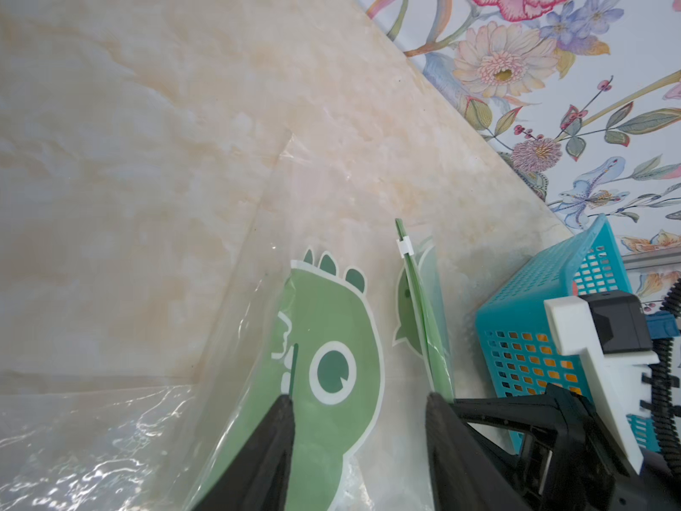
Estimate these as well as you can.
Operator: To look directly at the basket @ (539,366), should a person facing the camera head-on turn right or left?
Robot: left
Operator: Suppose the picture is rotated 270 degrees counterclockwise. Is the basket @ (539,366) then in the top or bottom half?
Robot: bottom
